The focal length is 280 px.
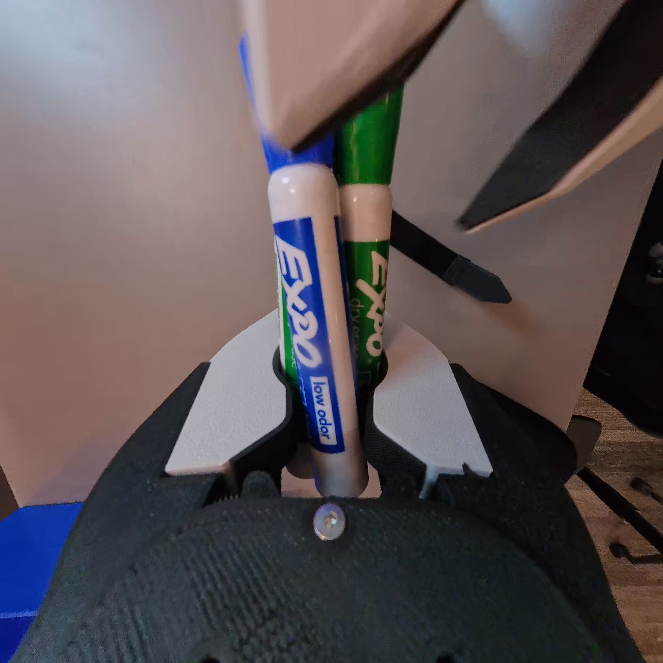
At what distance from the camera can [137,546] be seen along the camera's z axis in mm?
50

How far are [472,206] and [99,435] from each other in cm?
35.3

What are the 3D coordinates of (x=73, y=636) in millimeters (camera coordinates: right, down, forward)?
(-35, 42, 38)

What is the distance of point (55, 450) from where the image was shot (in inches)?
10.77

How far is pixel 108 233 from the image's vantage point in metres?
0.211

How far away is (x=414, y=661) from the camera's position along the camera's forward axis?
0.036 metres

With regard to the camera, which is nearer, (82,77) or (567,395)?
(82,77)

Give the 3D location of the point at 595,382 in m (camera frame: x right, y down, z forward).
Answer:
(0.410, 0.078, 0.431)

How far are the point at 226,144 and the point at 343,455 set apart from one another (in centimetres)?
21.4

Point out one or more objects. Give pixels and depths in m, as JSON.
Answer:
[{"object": "green marker", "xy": [369, 258], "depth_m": 0.076}, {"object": "blue marker", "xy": [308, 305], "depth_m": 0.068}, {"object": "black strap", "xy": [448, 258], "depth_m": 0.216}, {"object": "white table", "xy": [107, 215], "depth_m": 0.206}]

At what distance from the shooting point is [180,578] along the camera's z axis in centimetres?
4.3

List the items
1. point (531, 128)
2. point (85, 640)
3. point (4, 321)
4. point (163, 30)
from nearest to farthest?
point (85, 640)
point (531, 128)
point (163, 30)
point (4, 321)

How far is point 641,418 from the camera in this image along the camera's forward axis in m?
0.387

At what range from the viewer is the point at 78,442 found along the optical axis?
0.271 metres

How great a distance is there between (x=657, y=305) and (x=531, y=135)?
0.250m

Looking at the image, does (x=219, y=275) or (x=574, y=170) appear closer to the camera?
(x=574, y=170)

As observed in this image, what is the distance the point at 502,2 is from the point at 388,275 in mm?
175

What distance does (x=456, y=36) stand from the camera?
175 mm
